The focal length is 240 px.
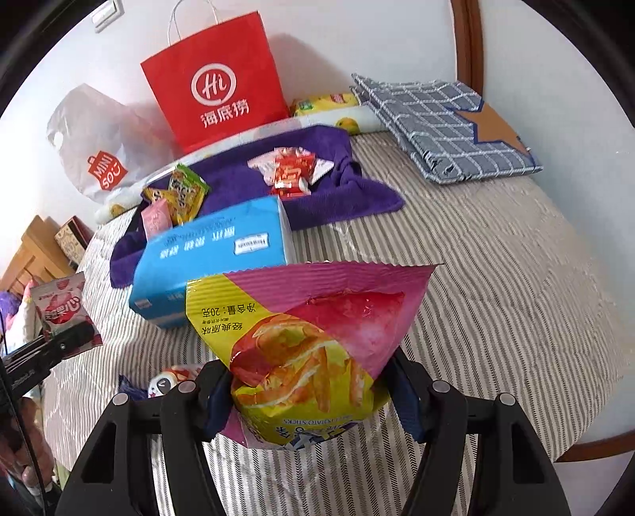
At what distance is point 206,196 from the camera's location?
339mm

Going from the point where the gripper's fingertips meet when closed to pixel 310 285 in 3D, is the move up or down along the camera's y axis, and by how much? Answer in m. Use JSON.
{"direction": "up", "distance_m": 0.033}

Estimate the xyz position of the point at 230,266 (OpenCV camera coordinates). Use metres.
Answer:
(-0.060, -0.007, 0.171)

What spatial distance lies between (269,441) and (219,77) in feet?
1.581

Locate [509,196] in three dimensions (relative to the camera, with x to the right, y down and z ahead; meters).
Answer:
(0.268, -0.109, 0.241)

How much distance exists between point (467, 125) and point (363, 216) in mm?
297

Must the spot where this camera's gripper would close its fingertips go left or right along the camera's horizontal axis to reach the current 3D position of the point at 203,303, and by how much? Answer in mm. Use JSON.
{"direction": "left", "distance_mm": 44}

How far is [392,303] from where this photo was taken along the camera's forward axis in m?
0.089

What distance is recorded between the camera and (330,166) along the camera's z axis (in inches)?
11.04

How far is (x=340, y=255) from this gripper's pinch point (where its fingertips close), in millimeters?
118

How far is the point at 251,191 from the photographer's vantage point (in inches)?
12.49

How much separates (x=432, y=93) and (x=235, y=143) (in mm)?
401

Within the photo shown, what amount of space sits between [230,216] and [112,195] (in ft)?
1.437

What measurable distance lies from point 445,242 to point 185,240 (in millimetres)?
246

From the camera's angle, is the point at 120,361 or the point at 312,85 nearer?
the point at 120,361

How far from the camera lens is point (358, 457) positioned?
0.131m

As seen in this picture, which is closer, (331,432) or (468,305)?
(331,432)

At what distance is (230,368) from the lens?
79mm

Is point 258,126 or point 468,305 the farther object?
point 258,126

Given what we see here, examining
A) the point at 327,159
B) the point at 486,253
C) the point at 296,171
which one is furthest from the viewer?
the point at 327,159

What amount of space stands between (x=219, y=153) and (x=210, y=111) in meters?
0.099

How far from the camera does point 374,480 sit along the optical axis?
0.385 feet

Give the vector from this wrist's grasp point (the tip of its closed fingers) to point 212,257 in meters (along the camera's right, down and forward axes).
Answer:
(-0.079, -0.051, 0.049)

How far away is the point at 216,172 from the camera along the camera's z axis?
0.372m

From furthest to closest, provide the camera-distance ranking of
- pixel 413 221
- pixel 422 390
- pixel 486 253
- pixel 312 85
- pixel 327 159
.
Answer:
pixel 312 85 > pixel 327 159 > pixel 413 221 > pixel 486 253 > pixel 422 390

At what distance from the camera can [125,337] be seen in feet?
0.726

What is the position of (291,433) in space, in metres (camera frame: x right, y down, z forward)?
(-0.008, 0.054, 0.071)
